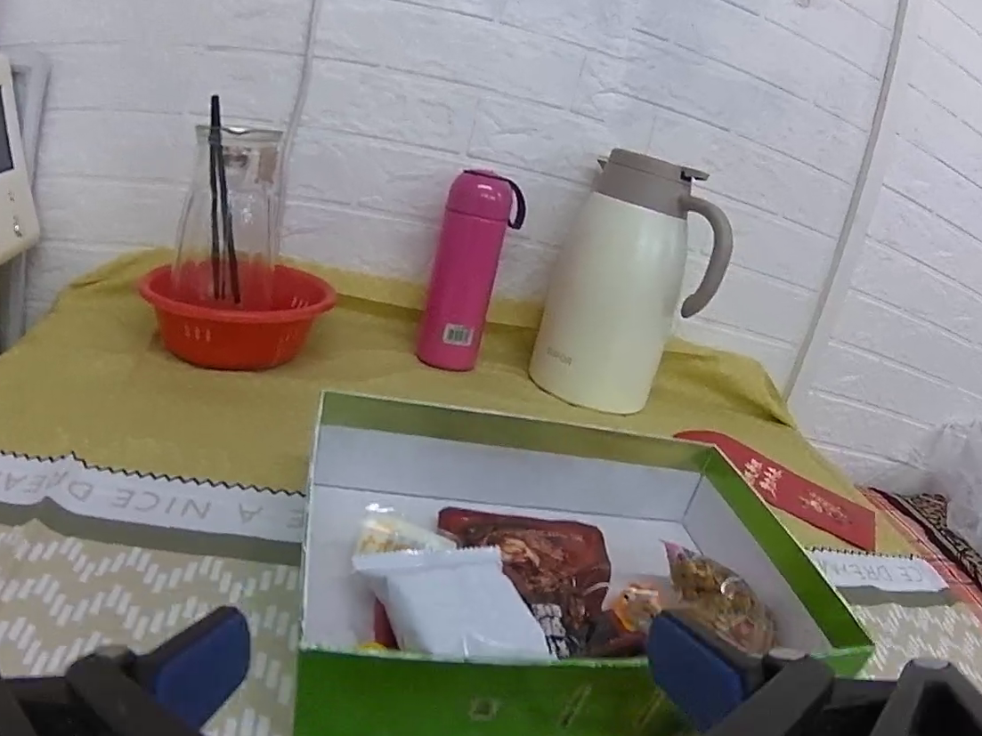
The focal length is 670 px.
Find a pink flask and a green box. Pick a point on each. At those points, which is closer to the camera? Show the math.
Pink flask: pixel (482, 198), depth ≈ 59.0 cm
Green box: pixel (413, 459), depth ≈ 42.0 cm
Compare the depths: 42.0 < 59.0
Closer: green box
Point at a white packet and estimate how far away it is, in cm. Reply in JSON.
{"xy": [452, 603], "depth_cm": 29.0}
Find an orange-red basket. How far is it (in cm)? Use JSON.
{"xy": [200, 335], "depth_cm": 51.8}
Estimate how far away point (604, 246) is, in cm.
60.0
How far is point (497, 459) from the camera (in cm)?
42.8
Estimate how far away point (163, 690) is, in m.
0.099
